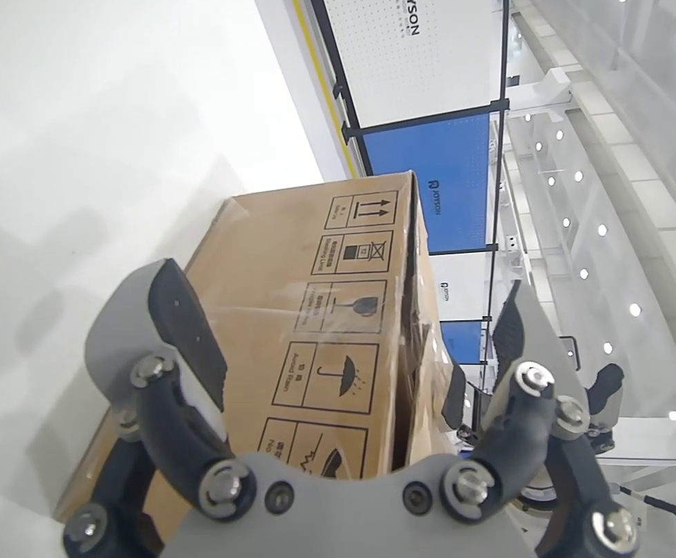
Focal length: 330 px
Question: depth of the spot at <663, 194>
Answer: Maybe 4.25m.

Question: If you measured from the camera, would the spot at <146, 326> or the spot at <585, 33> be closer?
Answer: The spot at <146, 326>.

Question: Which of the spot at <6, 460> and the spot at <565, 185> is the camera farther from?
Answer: The spot at <565, 185> is farther.

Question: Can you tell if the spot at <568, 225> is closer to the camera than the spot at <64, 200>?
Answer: no

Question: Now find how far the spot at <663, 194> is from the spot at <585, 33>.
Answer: ~3.31m

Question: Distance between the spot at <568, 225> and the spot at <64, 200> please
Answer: The distance is about 7.46m.

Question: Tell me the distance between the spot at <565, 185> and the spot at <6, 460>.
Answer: The distance is about 7.49m.

